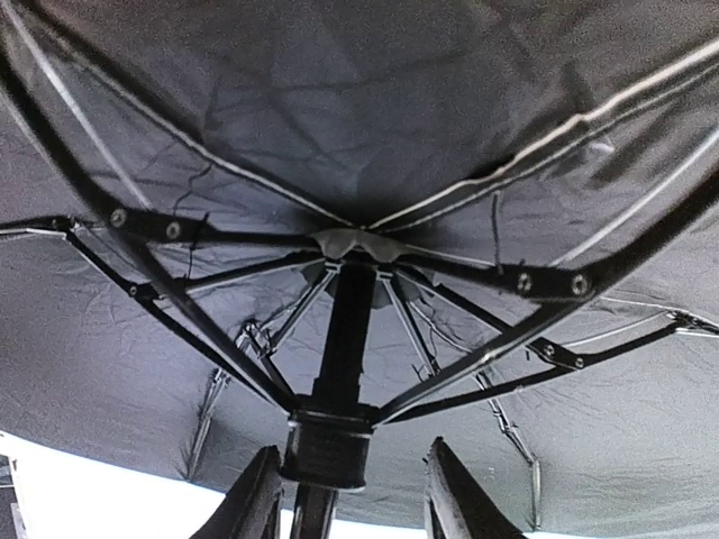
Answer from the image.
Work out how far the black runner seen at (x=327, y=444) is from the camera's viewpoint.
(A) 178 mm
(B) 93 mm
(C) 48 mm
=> (B) 93 mm
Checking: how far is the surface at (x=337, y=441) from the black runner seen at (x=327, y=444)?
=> 3 mm
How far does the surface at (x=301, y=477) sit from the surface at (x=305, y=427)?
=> 13 mm
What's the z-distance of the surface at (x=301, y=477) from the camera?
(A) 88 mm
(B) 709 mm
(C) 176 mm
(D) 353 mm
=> (A) 88 mm
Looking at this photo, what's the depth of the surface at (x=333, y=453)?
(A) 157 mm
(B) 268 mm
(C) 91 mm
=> (C) 91 mm
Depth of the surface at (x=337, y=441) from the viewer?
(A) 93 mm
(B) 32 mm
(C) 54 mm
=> (A) 93 mm
